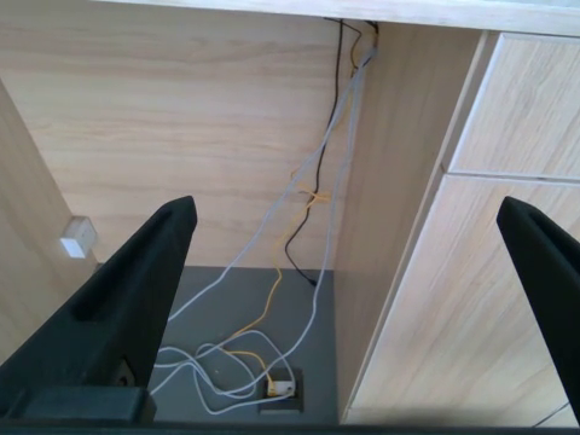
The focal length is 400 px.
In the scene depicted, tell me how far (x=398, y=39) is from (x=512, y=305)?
406 mm

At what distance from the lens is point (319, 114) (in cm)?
86.6

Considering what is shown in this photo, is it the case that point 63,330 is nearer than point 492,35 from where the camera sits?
Yes

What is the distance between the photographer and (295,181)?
1006mm

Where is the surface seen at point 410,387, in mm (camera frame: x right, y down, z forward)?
(229, 324, 738)

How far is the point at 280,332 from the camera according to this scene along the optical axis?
1117 mm

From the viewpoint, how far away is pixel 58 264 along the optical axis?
107.2 centimetres

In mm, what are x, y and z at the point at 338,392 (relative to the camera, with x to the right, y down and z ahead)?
(125, 446, 1000)

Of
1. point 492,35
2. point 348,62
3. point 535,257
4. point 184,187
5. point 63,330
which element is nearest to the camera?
point 63,330

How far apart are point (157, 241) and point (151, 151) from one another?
3.042 feet

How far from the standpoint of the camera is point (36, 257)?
0.991m

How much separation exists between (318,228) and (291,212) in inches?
3.81

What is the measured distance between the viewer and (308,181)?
100.4 centimetres

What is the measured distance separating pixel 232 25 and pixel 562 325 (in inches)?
30.89

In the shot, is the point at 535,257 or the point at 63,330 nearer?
the point at 63,330

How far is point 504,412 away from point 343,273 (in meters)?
0.480

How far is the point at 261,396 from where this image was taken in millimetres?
1016

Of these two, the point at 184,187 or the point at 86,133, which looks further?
the point at 184,187

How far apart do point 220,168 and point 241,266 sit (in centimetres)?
38.1

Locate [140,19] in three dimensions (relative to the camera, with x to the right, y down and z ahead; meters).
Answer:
(-0.273, -0.362, 0.763)

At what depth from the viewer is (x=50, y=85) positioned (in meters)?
0.868

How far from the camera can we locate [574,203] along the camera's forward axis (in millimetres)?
397

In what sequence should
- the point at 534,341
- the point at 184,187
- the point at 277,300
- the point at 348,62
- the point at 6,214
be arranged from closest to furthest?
the point at 534,341, the point at 348,62, the point at 6,214, the point at 184,187, the point at 277,300
